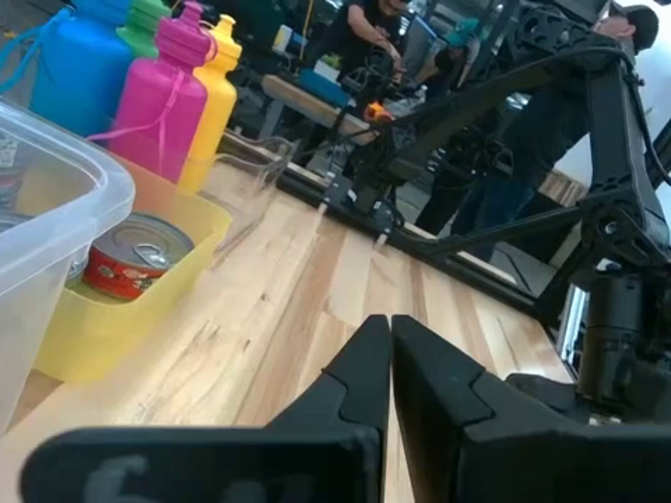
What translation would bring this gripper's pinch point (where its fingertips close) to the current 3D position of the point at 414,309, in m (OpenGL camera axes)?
(0.088, -0.055, -0.471)

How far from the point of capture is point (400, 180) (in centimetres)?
72.2

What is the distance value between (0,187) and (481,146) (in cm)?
215.0

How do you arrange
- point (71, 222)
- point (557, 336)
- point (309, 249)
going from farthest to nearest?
point (557, 336)
point (309, 249)
point (71, 222)

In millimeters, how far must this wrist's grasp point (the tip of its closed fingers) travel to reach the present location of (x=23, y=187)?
164

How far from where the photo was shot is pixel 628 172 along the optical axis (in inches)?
15.90

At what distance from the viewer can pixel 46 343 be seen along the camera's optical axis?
9.94 inches

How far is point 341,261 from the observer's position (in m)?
0.604

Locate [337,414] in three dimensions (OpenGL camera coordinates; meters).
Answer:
(0.000, -0.022, -0.060)

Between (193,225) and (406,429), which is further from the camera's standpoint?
(193,225)

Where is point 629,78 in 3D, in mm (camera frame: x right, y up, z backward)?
(293, 172, -436)

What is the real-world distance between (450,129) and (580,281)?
0.292 metres

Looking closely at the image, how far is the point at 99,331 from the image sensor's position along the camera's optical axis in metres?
0.248

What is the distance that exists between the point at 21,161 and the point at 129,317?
10.6 cm

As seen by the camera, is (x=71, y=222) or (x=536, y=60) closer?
(x=71, y=222)

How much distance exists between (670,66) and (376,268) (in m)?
5.304

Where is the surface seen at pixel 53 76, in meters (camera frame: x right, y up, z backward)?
(-0.257, 0.160, -0.421)

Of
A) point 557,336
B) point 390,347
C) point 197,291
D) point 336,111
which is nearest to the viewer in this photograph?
point 390,347

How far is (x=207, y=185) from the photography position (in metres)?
0.614

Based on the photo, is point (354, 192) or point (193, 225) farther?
point (354, 192)

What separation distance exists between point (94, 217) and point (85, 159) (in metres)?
0.041

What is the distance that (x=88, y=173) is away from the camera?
0.580 feet

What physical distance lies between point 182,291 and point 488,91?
44.3 centimetres

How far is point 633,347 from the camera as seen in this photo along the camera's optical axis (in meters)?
0.372

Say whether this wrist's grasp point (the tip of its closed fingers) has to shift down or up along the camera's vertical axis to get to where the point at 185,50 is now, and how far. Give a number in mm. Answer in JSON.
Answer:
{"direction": "up", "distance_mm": 201}

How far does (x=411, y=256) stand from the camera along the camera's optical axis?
75.1cm

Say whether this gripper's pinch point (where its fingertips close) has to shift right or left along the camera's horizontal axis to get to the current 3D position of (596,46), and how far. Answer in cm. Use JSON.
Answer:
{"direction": "right", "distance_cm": 25.2}
